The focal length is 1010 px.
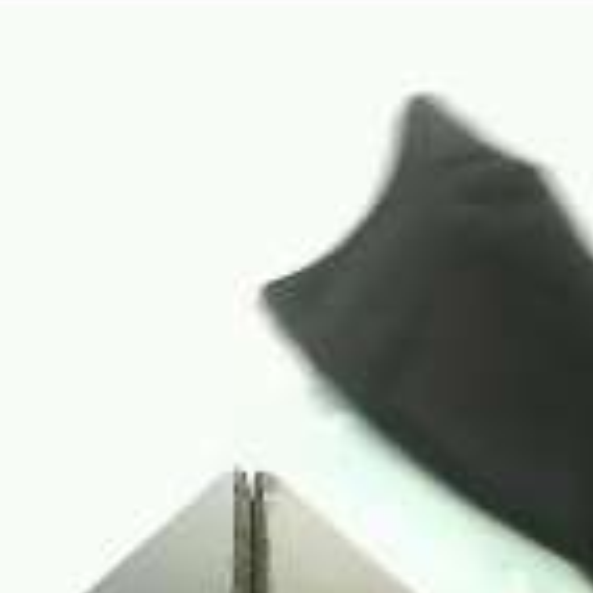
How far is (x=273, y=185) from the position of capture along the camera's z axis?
50.9 centimetres

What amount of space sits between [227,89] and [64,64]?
81 millimetres

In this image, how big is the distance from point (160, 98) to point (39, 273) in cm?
10.7

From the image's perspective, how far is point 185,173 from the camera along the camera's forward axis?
1.625ft

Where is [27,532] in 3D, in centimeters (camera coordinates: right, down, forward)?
(-12.0, 10.5, 44.1)

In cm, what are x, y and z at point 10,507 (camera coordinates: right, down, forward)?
(-12.8, 9.4, 44.0)

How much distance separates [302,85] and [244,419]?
176mm

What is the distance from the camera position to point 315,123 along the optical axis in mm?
523

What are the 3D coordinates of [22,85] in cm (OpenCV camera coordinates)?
(-12.9, -10.0, 47.8)

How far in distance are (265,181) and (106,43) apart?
0.102 m

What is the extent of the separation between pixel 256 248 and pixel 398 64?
13.3 cm

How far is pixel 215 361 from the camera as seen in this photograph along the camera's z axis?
1.586 ft

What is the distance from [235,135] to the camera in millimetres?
508

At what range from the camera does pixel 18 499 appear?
44.2 cm

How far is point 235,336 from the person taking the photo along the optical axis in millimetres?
489

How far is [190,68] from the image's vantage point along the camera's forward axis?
506 millimetres

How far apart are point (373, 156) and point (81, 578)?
0.258 m

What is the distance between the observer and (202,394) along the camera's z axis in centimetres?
47.9
